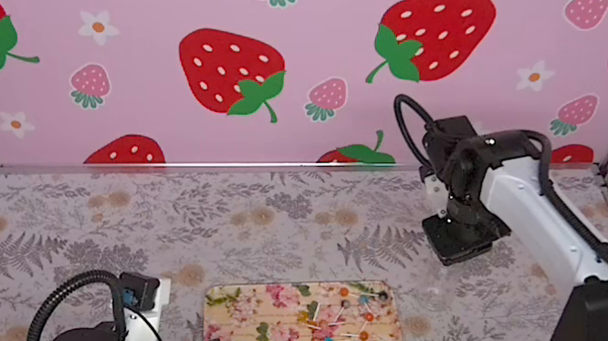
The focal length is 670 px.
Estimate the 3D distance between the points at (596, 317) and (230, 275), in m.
0.62
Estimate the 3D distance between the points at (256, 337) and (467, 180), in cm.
41.7
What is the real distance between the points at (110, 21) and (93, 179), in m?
0.31
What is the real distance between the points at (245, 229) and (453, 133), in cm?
43.9
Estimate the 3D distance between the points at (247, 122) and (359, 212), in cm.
25.5
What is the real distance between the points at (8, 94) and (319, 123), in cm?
53.4
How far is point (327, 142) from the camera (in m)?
1.24
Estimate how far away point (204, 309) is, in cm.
103.5
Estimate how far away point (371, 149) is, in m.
1.25
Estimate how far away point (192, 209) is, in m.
1.19
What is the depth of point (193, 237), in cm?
114.3
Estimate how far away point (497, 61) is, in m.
1.11
